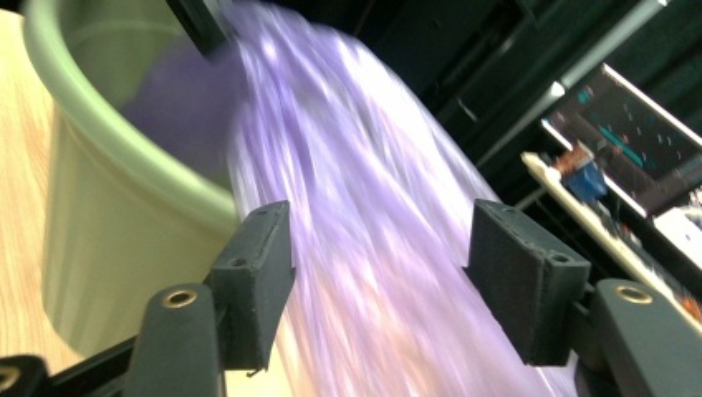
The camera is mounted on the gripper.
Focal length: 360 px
the bin near (106, 240) depth: 6.3 inches
sensor-to-surface at (28, 68) distance: 14.3 inches
range to the surface at (537, 149): 73.4 inches
